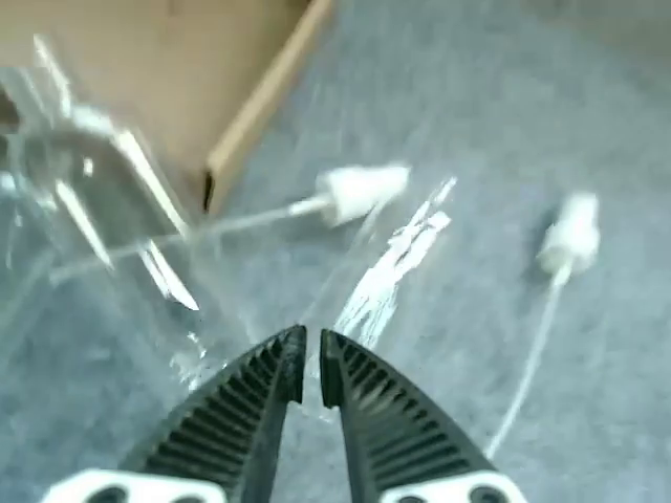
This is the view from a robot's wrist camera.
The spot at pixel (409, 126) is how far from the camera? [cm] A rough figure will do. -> 25 cm from the camera.
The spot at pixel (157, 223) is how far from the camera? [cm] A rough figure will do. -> 19 cm from the camera.
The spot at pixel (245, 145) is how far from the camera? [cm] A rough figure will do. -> 19 cm from the camera.
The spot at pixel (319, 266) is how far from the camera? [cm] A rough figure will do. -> 21 cm from the camera.
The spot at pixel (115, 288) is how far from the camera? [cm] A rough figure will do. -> 18 cm from the camera.
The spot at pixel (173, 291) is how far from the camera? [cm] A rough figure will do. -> 18 cm from the camera.
